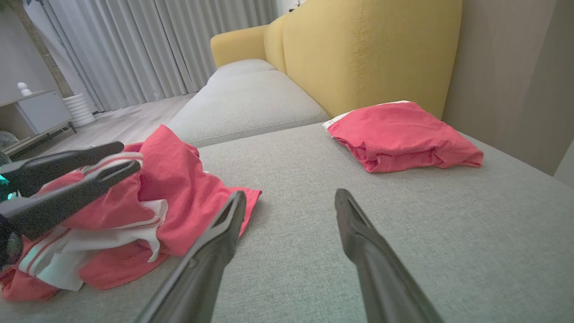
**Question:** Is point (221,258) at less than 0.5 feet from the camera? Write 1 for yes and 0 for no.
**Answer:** 1

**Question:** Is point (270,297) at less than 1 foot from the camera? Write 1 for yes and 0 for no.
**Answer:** 1

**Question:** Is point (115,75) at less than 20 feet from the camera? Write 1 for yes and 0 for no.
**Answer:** 1

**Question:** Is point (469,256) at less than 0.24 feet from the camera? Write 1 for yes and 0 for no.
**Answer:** 0

